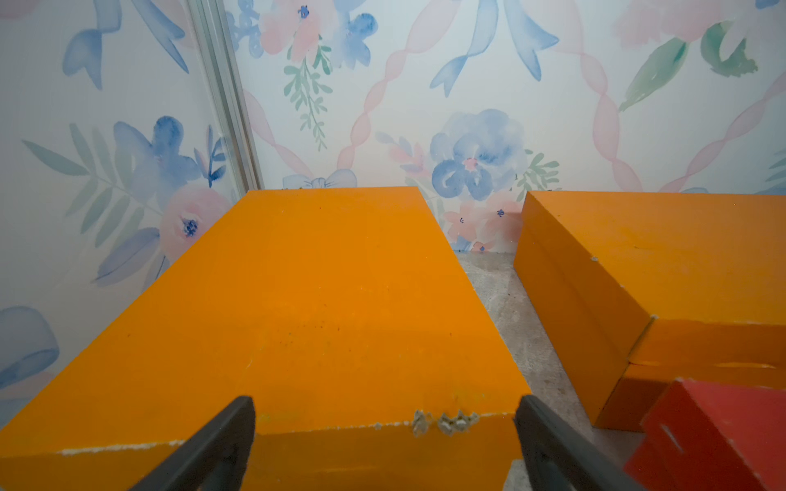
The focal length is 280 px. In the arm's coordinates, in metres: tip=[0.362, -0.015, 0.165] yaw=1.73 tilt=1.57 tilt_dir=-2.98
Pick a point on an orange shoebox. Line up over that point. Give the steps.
Orange shoebox: pixel (653, 277)
Where the gripper would land: (389, 464)
Gap right in the picture ≈ 0.203 m
Gap up in the picture ≈ 0.116 m
Picture right, in the arm's axes = (cos(yaw), sin(yaw)) = (cos(1.73), sin(1.73)) = (-0.159, 0.987)
Picture up, in the arm's axes = (-sin(yaw), cos(yaw)) = (-0.987, -0.159)
Move = gap right × picture right + gap up × picture up = 0.203 × (-0.159, 0.987) + 0.116 × (-0.987, -0.159) = (-0.147, 0.182) m
Goal = tip + move = (0.362, -0.015) + (-0.147, 0.182) = (0.215, 0.167) m
Length of the move = √((-0.147)² + 0.182²) = 0.234 m
Lined up before moving (within 0.02 m)? 0.234 ≥ 0.02, so no
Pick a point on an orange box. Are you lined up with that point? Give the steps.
Orange box: pixel (317, 314)
Where the gripper would land: (389, 464)
Gap right in the picture ≈ -0.047 m
Gap up in the picture ≈ 0.085 m
Picture right, in the arm's axes = (cos(yaw), sin(yaw)) = (cos(1.73), sin(1.73)) = (-0.159, 0.987)
Picture up, in the arm's axes = (-sin(yaw), cos(yaw)) = (-0.987, -0.159)
Move = gap right × picture right + gap up × picture up = -0.047 × (-0.159, 0.987) + 0.085 × (-0.987, -0.159) = (-0.076, -0.060) m
Goal = tip + move = (0.362, -0.015) + (-0.076, -0.060) = (0.286, -0.075) m
Length of the move = √((-0.076)² + (-0.060)²) = 0.097 m
Lined up (within 0.02 m)? 0.097 ≥ 0.02, so no
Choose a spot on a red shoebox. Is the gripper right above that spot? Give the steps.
Red shoebox: pixel (713, 444)
Where the gripper would land: (389, 464)
Gap right in the picture ≈ 0.140 m
Gap up in the picture ≈ 0.008 m
Picture right, in the arm's axes = (cos(yaw), sin(yaw)) = (cos(1.73), sin(1.73)) = (-0.159, 0.987)
Picture up, in the arm's axes = (-sin(yaw), cos(yaw)) = (-0.987, -0.159)
Move = gap right × picture right + gap up × picture up = 0.140 × (-0.159, 0.987) + 0.008 × (-0.987, -0.159) = (-0.030, 0.137) m
Goal = tip + move = (0.362, -0.015) + (-0.030, 0.137) = (0.332, 0.122) m
Length of the move = √((-0.030)² + 0.137²) = 0.140 m
Lined up (within 0.02 m)? 0.140 ≥ 0.02, so no
